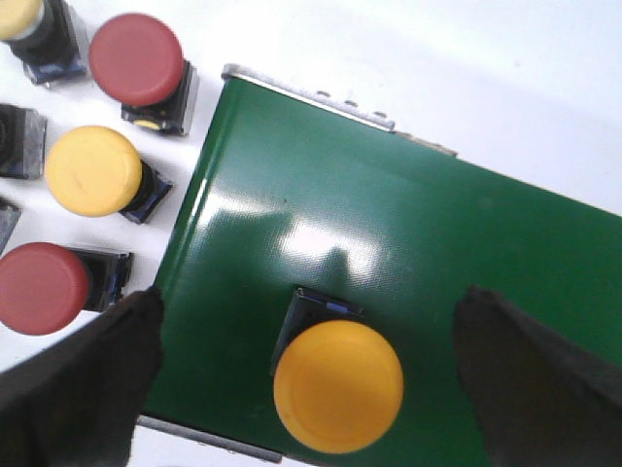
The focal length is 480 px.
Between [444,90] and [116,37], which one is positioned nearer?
[116,37]

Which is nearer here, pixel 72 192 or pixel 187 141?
pixel 72 192

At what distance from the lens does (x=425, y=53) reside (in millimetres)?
292

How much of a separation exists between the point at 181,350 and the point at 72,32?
168 millimetres

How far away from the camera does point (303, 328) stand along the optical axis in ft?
0.653

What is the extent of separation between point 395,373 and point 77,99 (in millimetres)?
225

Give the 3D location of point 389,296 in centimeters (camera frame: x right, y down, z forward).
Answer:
(3.5, 3.8, 21.6)

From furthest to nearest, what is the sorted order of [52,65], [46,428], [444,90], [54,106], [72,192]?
[444,90], [54,106], [52,65], [72,192], [46,428]

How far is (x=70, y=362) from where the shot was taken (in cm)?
7.5

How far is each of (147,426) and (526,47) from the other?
0.296 metres

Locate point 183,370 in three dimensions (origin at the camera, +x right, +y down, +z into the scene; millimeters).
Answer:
(-55, 68, 205)

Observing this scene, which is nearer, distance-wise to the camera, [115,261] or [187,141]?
[115,261]

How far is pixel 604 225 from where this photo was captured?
22.6cm

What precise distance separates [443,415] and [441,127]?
6.41 inches

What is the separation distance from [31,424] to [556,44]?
33.2 cm

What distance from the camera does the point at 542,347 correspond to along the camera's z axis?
0.081 metres

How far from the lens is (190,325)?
20.6cm

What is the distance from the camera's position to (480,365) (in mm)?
103

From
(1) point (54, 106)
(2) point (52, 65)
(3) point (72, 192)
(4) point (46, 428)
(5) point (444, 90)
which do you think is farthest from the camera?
(5) point (444, 90)

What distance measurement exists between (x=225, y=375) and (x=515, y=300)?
0.444 ft

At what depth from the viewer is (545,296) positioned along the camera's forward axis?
0.223 meters

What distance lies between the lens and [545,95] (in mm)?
300

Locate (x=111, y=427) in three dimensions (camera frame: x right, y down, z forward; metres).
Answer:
(-0.037, 0.039, 0.088)
